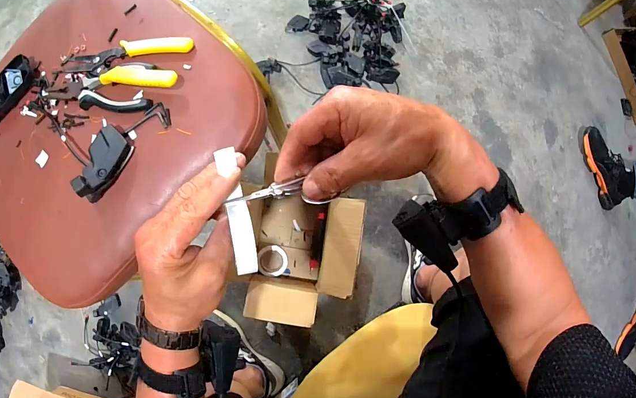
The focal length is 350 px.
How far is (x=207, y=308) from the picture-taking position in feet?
0.84

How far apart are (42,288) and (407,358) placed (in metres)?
0.54

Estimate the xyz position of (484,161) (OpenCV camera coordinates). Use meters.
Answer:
(0.133, -0.030, 0.255)

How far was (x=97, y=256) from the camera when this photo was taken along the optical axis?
32.7cm

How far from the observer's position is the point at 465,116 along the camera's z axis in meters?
0.84

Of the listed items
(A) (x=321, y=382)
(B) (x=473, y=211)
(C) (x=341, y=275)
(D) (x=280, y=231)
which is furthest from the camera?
(D) (x=280, y=231)

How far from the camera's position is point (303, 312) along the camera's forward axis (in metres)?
0.66

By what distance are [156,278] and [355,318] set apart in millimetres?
660

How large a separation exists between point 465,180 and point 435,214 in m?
0.04

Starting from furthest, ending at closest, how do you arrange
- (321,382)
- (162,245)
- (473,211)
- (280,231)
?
(280,231)
(321,382)
(473,211)
(162,245)

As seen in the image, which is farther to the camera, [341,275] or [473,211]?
[341,275]

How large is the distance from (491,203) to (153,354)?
1.010 ft

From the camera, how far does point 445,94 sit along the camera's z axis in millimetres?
838

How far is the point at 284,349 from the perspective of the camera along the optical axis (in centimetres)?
77.6

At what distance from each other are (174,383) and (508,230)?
0.31 metres

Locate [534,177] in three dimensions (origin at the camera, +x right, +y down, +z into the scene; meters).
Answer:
(0.611, -0.067, 0.845)

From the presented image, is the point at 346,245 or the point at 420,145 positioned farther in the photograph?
the point at 346,245

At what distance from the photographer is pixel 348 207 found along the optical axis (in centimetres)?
67.4

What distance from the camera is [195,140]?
1.120 ft

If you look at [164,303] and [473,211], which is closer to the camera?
[164,303]

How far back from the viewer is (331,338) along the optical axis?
2.607 feet

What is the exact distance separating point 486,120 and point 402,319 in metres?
0.58

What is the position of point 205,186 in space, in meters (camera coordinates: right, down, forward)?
(-0.080, -0.009, 0.242)
